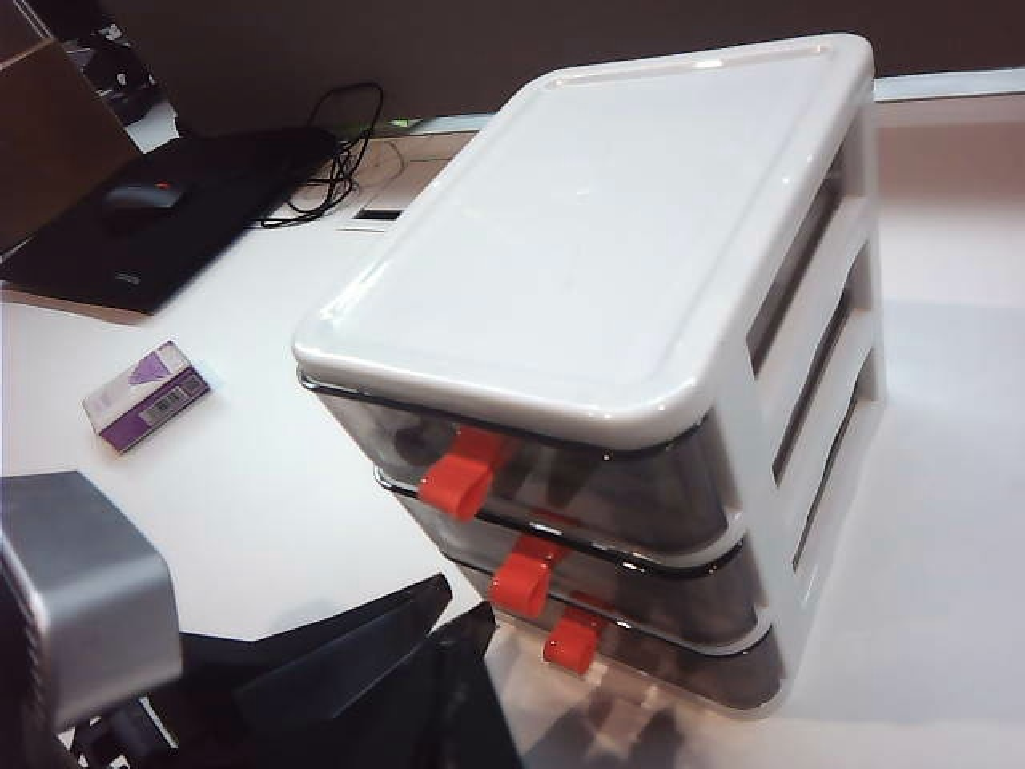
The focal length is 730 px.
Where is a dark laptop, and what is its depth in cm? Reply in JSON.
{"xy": [146, 225], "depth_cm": 76.8}
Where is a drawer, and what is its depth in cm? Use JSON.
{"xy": [641, 321], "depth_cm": 17.1}
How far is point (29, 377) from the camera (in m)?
0.660
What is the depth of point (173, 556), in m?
0.418
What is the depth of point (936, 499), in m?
0.286
